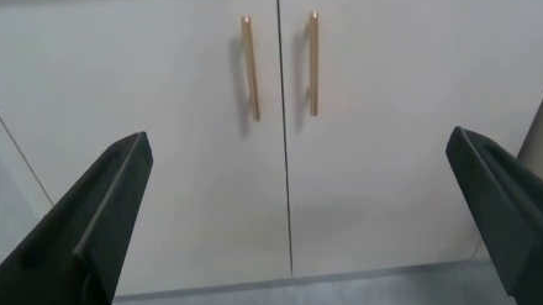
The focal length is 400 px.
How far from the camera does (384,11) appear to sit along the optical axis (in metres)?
0.498

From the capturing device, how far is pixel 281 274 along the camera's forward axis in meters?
0.893

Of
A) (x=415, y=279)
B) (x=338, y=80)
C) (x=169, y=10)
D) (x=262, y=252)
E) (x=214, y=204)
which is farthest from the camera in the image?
(x=415, y=279)

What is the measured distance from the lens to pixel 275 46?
0.519 m

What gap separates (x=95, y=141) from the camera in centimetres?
59.8

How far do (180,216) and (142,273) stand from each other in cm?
20.7

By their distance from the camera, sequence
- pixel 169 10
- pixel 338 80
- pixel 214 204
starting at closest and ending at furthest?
pixel 169 10
pixel 338 80
pixel 214 204

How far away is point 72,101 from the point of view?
0.550 meters

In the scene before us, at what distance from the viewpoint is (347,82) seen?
56.4 cm

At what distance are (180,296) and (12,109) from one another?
2.169ft

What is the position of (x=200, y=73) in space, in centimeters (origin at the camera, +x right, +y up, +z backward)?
(-9.5, 10.5, -53.6)

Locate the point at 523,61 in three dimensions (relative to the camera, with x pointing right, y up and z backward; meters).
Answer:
(0.358, 0.130, -0.566)

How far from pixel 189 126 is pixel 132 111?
8.2 cm

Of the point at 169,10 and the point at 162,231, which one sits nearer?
the point at 169,10

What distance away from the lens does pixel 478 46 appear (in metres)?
0.542

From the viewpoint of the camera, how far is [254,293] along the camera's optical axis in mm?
1022

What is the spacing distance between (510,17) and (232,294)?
33.39 inches

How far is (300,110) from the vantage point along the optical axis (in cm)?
59.1

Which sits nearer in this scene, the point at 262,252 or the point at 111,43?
the point at 111,43

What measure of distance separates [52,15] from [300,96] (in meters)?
0.327

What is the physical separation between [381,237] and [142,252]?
1.597 ft

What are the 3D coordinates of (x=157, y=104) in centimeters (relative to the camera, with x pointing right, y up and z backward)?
(-16.1, 6.8, -56.4)
